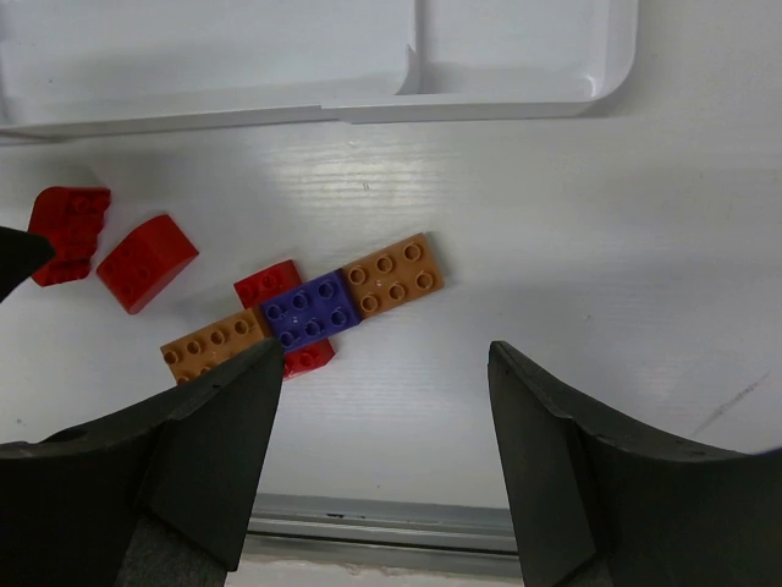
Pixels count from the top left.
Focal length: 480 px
The axial distance from the jaws to the blue-purple brick seen at (x=313, y=311) is seven centimetres.
From the end effector fingertips to the orange-brown brick seen at (x=400, y=274) it is eleven centimetres.
The white plastic tray seen at (x=91, y=66) lies ahead of the gripper tips, along the gripper axis, by twenty centimetres.
The red square plastic brick seen at (x=155, y=251) is located nineteen centimetres from the end effector's fingertips.
